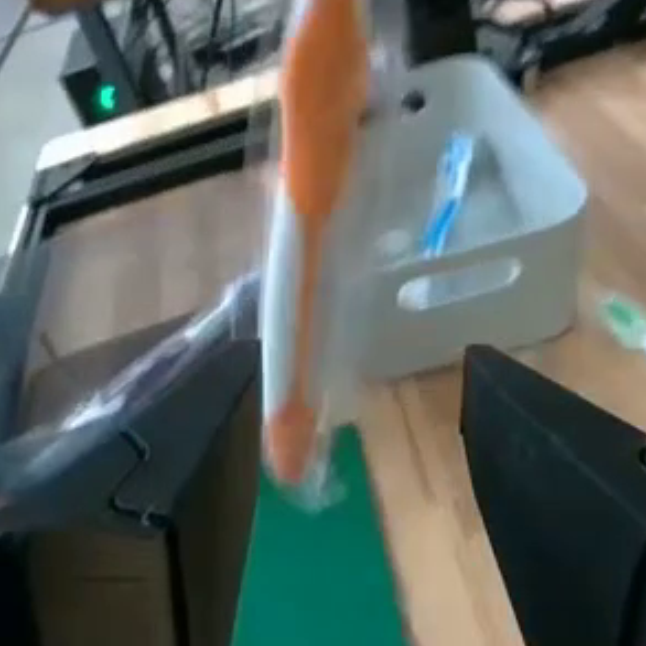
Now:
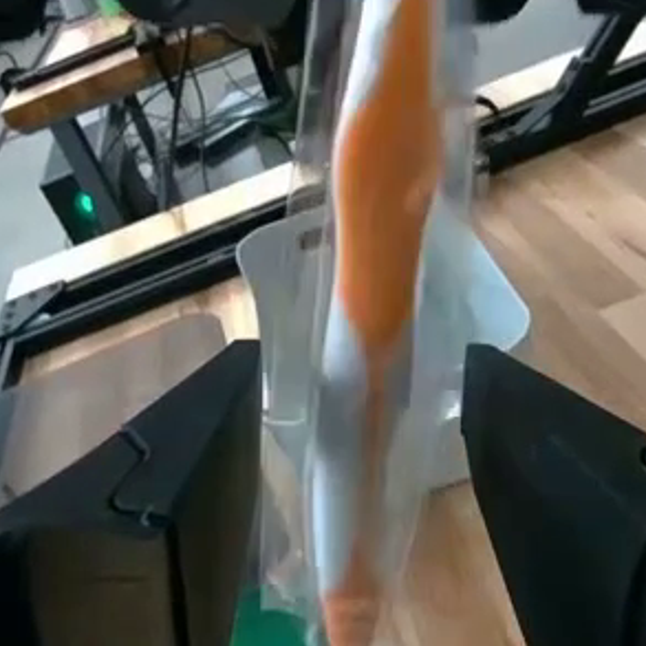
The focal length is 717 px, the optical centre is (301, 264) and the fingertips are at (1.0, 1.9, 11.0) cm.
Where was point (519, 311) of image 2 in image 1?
[574, 192]
